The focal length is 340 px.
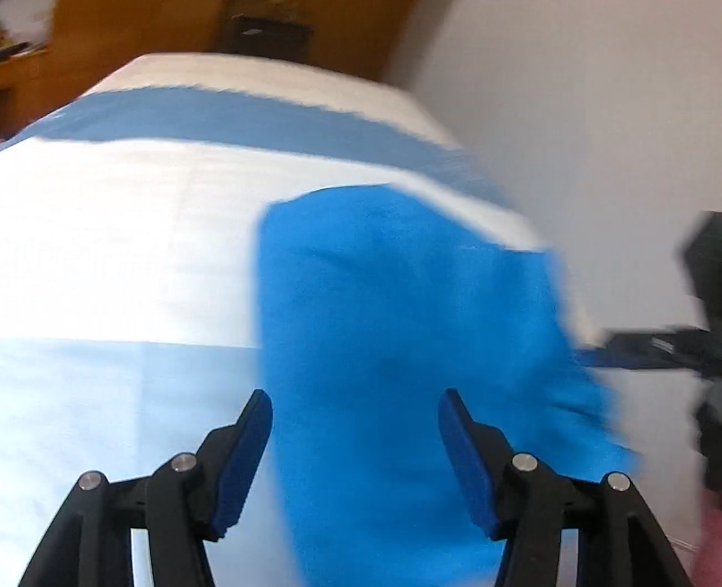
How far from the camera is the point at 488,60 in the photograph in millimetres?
1201

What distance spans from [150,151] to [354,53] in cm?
203.2

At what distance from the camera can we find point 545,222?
3.397ft

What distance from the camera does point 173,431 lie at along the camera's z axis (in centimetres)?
17.7

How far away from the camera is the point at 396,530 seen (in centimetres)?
16.7

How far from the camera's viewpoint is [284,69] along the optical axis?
0.877 meters

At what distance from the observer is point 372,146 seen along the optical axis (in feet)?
1.936

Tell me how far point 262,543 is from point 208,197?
1.075 ft

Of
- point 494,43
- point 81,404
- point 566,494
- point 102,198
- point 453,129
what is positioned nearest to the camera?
point 566,494

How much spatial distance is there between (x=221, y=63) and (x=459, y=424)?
1.061 m

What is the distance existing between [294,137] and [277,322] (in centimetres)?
39.6

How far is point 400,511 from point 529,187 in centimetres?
120.7

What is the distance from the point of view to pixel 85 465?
0.449 feet

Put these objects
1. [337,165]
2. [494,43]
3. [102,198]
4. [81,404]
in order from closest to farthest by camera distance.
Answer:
[81,404]
[102,198]
[337,165]
[494,43]

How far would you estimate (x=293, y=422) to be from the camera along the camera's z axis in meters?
0.193

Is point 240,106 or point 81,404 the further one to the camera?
point 240,106

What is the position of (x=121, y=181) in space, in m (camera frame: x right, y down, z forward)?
(-0.272, -0.133, 0.308)

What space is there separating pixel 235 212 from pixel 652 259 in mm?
964

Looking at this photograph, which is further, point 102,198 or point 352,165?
point 352,165

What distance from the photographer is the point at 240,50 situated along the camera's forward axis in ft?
4.149

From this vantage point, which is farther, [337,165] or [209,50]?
[209,50]

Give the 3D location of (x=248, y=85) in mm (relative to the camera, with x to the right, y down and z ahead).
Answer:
(-255, -481, 655)

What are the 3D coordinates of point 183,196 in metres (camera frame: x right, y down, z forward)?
(-0.190, -0.108, 0.325)
